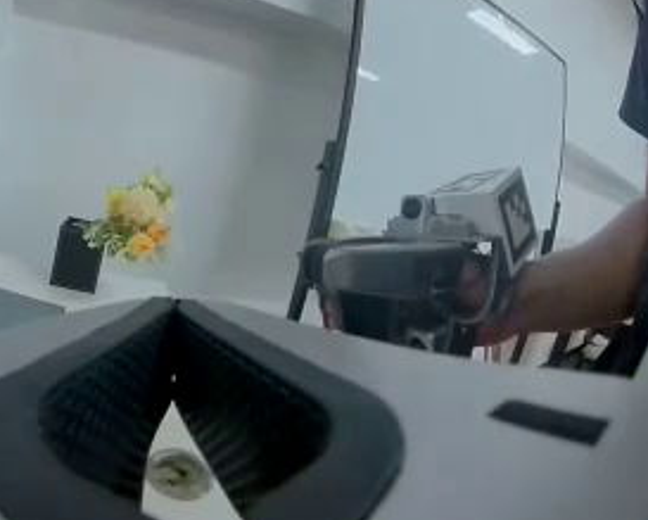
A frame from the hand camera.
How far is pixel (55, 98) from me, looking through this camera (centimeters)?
About 63.0 centimeters.
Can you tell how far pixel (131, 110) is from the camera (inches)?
Maybe 29.6 inches.
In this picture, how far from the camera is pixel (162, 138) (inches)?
Somewhere near 32.5 inches.
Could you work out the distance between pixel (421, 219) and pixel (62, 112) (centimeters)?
roughly 83.2 centimeters
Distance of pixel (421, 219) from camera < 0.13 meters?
Nope
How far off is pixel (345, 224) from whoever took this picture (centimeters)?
85.1 centimeters from the camera.
